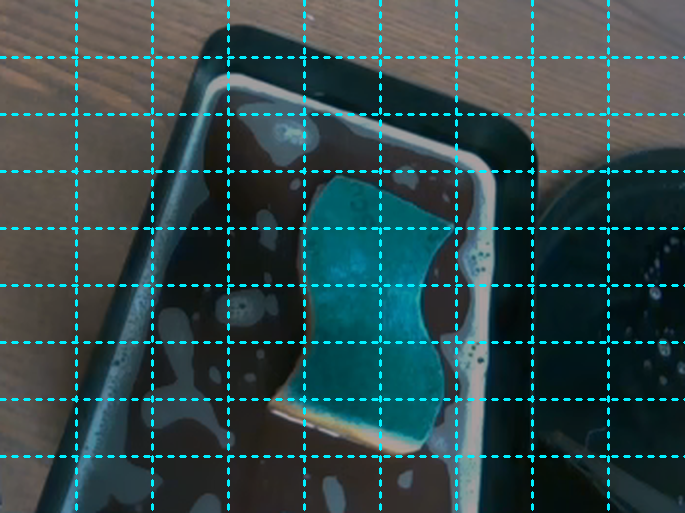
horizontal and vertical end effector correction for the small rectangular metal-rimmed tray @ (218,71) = left by 2 cm, then up by 0 cm
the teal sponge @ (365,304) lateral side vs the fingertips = right
